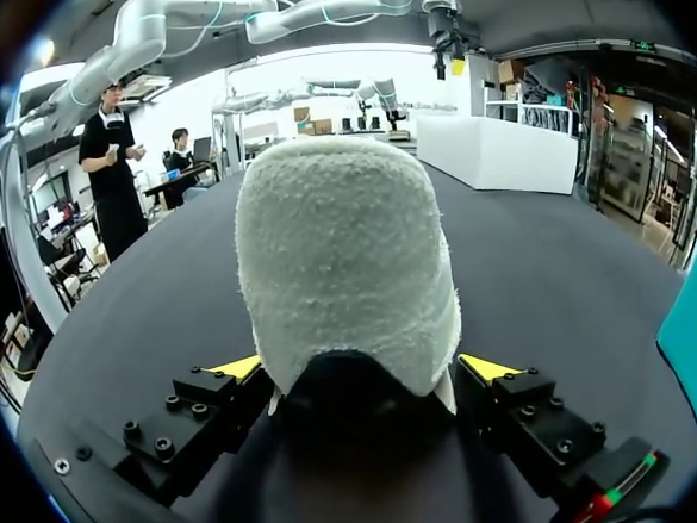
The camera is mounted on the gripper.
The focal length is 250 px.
In terms of depth, which comes first from the camera: point (170, 184) or point (234, 458)?
Measured from the camera, the closer of point (170, 184) and point (234, 458) is point (234, 458).
Range to point (546, 109)?
Looking through the camera, point (546, 109) is about 2.092 m away.
what is distance of point (169, 220) to the camera
The camera depth at point (169, 220) is 0.439 m.
Point (163, 359) or point (397, 263), which one's closer?
Between point (397, 263) and point (163, 359), the one more in the foreground is point (397, 263).
